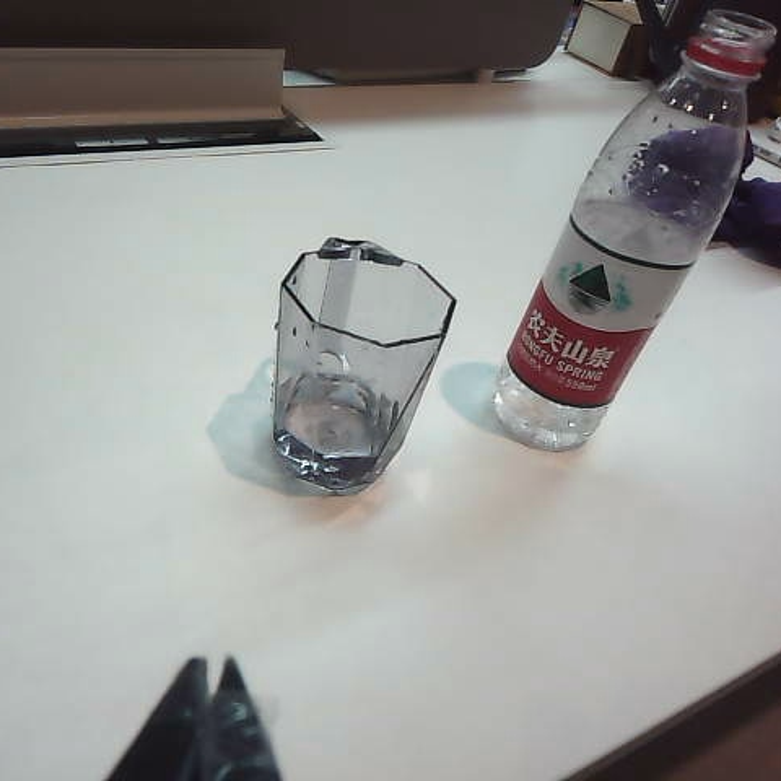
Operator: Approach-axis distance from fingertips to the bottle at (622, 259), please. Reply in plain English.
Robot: Projected onto the approach axis, the distance from the fingertips to the bottle at (622, 259) comes to 27.5 cm.
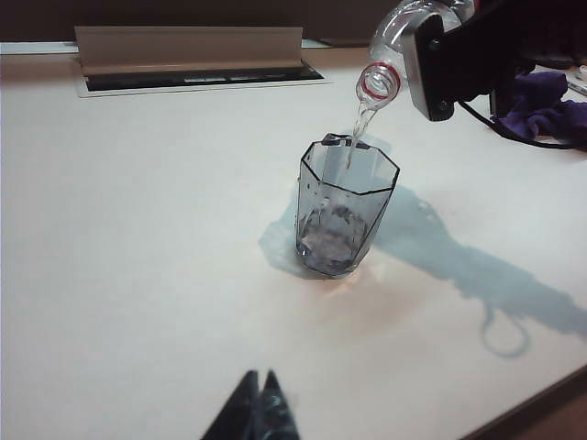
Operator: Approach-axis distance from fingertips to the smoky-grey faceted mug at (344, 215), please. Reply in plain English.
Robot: Projected onto the approach axis, the distance from the fingertips to the smoky-grey faceted mug at (344, 215) comes to 22.9 cm.
